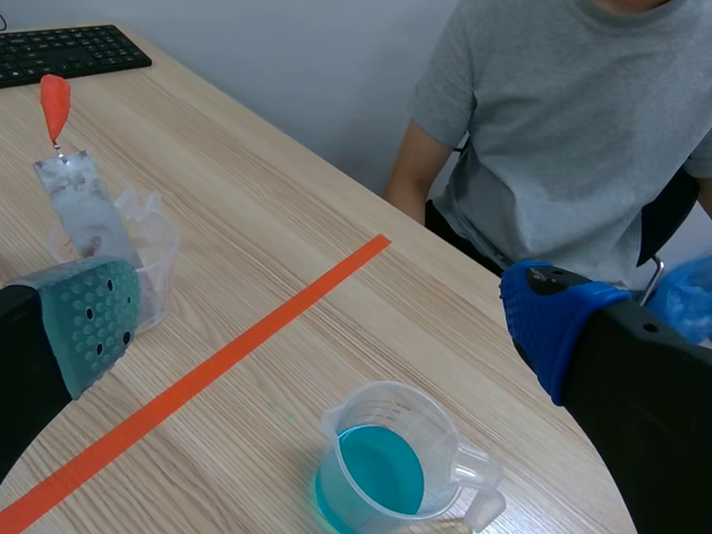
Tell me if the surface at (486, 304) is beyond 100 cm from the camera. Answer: No
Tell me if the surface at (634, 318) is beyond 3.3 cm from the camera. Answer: Yes
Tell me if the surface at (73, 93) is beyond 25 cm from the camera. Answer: Yes
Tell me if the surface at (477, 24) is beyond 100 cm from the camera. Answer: No
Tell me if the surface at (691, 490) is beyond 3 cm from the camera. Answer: Yes
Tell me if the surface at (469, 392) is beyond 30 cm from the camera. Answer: Yes
